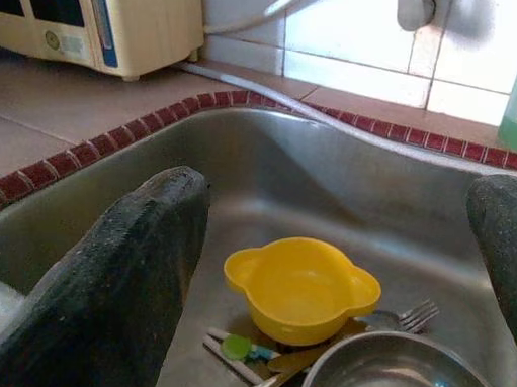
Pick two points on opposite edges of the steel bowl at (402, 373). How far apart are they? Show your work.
True size ≈ 13.7 cm
Opposite edges: (309, 373), (474, 373)
Apparent size = 474 - 309 = 165 px
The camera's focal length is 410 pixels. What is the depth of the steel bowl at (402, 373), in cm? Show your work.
Distance from the camera = focal length × true size / apparent size = 410 × 13.7 / 165 = 34.0 cm
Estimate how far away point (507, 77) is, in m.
0.430
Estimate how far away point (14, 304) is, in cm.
16.5
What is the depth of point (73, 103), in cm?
41.4
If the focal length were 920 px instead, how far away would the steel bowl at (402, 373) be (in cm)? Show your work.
Distance from the camera = focal length × true size / apparent size = 920 × 13.7 / 165 = 76.4 cm
